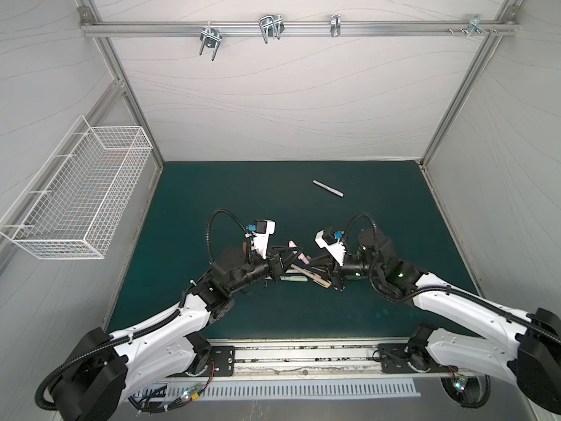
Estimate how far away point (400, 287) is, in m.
0.583
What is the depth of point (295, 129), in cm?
114.5
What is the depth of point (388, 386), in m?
0.722
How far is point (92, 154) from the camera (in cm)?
78.0
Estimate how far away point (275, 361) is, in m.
0.763
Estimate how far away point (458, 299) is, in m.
0.514
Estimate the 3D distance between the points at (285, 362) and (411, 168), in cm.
93.1
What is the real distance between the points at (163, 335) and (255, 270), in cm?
23.2
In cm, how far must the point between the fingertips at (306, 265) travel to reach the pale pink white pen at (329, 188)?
46.8
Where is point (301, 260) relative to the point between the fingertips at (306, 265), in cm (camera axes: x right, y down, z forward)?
-1.4, -1.6, -1.5
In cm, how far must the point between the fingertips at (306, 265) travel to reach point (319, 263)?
5.5
